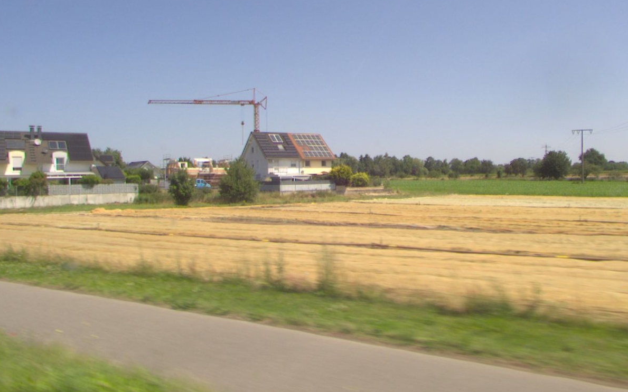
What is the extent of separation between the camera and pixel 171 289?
9405 mm

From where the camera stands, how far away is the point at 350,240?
22023 mm

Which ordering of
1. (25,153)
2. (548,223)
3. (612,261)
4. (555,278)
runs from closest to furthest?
(555,278) → (612,261) → (548,223) → (25,153)

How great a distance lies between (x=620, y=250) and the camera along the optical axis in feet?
56.6

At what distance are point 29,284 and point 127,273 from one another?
1.83m

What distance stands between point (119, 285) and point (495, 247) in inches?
527

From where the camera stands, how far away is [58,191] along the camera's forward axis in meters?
67.8

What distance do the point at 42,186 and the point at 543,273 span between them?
67412mm

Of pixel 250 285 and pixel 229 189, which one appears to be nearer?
pixel 250 285

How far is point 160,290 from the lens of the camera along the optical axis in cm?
946

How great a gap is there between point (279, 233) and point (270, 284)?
16.5 meters

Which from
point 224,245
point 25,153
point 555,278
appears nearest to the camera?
point 555,278

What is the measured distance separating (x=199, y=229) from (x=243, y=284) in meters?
19.6

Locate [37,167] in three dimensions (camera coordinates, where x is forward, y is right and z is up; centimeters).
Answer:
(7668, -3996, 399)

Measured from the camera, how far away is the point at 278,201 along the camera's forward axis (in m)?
72.1

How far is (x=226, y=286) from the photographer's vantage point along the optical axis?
9.63 m

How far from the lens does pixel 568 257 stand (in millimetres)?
16431

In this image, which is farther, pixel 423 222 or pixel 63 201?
pixel 63 201

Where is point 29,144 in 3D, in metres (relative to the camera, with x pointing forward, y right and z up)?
(78.48, -42.15, 7.35)

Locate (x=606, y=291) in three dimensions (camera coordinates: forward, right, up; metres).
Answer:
(9.71, 5.58, -1.75)

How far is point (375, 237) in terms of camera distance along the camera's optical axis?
23.1 meters

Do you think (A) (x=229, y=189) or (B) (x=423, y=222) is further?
(A) (x=229, y=189)

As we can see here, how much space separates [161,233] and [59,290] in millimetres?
16050
